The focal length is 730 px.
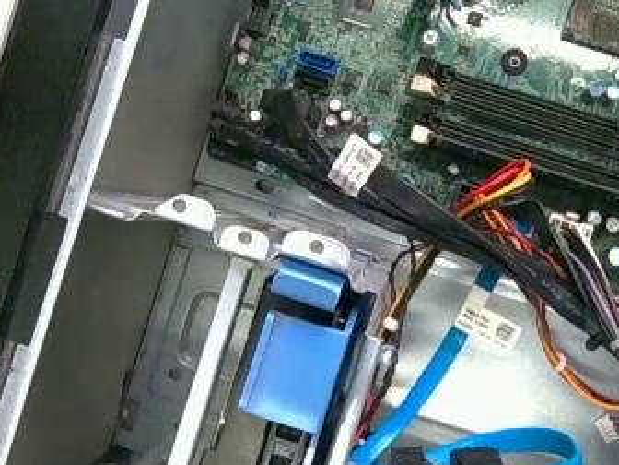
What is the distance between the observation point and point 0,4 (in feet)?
1.202

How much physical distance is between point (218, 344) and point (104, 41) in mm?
79

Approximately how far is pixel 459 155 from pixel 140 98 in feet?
0.445

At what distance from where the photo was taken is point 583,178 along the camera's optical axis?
0.300 meters

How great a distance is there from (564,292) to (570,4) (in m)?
0.135

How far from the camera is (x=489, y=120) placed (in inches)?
12.18

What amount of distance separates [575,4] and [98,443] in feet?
0.915

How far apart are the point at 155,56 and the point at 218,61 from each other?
80 mm

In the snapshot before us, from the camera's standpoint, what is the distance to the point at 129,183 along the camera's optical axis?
25.2 centimetres

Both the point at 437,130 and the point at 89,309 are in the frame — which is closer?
the point at 89,309

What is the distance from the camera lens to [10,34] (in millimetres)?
176

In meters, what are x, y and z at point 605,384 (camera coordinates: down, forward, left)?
(0.069, 0.319, -0.133)

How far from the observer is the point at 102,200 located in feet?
0.644

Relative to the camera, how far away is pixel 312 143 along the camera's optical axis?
0.856 ft

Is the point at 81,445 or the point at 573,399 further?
the point at 573,399

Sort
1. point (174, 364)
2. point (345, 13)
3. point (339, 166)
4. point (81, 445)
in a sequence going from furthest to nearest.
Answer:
point (174, 364) > point (345, 13) > point (81, 445) > point (339, 166)

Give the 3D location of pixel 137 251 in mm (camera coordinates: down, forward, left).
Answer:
(7, 303, 68)

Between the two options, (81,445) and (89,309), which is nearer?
(89,309)

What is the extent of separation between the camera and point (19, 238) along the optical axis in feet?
0.580

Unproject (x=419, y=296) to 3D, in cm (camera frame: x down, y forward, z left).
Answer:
(2.9, 33.4, -5.1)

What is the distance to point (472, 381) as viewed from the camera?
1.099 ft

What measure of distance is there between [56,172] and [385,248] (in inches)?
7.07

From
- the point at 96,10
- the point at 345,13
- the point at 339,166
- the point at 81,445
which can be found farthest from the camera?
the point at 345,13
